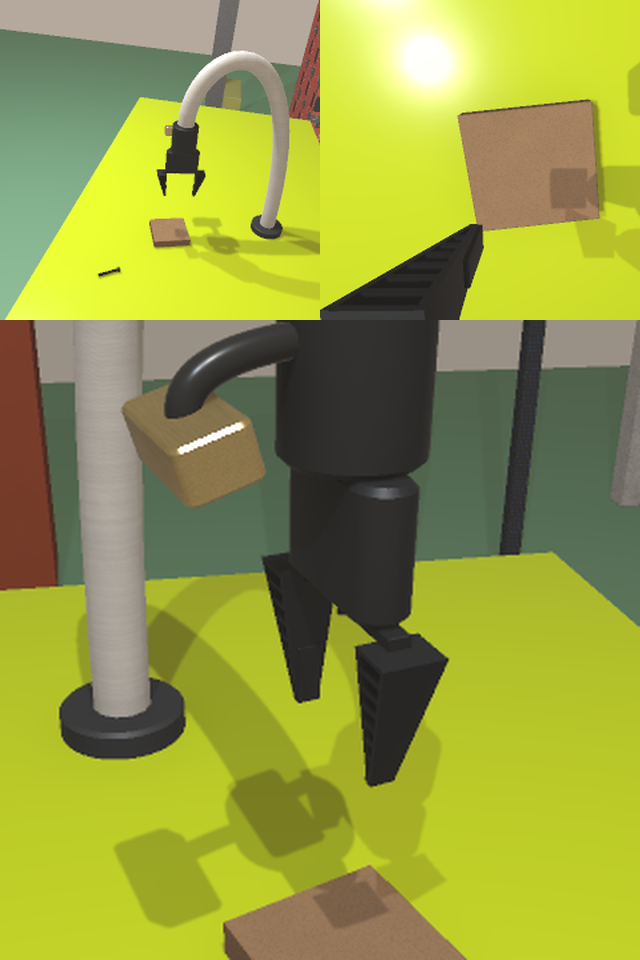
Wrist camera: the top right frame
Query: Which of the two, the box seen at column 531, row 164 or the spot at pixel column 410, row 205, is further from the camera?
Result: spot at pixel column 410, row 205
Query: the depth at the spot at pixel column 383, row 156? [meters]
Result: 0.302
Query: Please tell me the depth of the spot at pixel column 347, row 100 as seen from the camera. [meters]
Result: 0.296
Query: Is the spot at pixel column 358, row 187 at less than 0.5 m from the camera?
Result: Yes
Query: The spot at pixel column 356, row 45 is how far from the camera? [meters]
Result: 0.285
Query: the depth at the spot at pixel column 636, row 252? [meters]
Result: 0.288
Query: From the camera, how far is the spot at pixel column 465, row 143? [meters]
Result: 0.266
